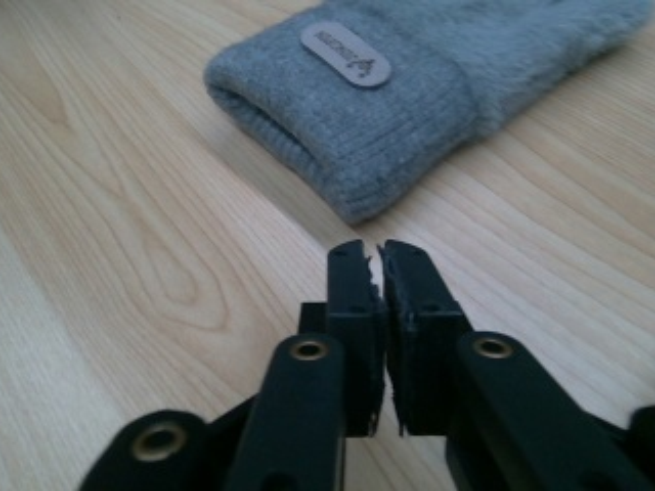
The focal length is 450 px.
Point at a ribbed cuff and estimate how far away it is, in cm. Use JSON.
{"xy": [361, 138], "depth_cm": 14.5}
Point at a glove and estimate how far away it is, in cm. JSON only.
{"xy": [377, 80], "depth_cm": 15.2}
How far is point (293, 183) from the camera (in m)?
0.163
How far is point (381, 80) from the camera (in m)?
0.152
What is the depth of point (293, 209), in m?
0.157
